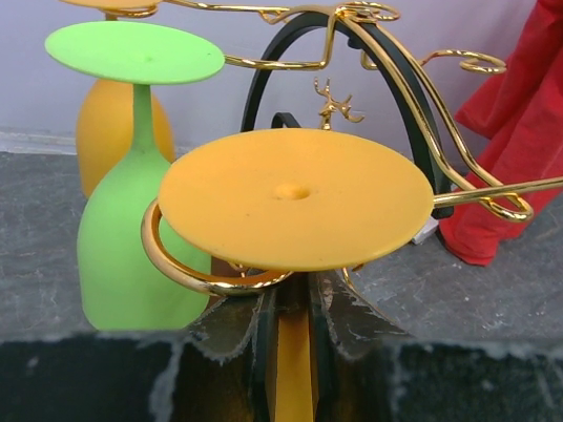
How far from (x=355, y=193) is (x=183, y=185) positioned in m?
0.046

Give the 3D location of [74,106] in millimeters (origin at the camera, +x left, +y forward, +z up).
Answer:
(257, 515, 130)

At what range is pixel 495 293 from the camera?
0.497 meters

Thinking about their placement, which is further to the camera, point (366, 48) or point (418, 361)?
point (366, 48)

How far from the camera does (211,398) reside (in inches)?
1.78

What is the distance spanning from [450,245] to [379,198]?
0.469 m

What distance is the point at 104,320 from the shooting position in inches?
9.41

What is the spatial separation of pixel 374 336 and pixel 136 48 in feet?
0.541

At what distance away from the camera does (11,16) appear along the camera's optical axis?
439mm

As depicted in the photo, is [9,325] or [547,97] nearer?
[9,325]

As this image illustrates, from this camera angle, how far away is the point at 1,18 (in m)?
0.439

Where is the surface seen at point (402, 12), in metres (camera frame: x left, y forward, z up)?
(-0.153, 0.501, 0.251)

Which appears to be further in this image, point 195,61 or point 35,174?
point 35,174

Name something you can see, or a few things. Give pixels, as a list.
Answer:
- green glass (131, 235)
- orange wine glass (294, 198)

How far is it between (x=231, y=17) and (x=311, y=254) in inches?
17.78

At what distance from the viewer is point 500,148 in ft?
1.541

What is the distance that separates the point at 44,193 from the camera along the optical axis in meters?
0.475

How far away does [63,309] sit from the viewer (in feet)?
1.230
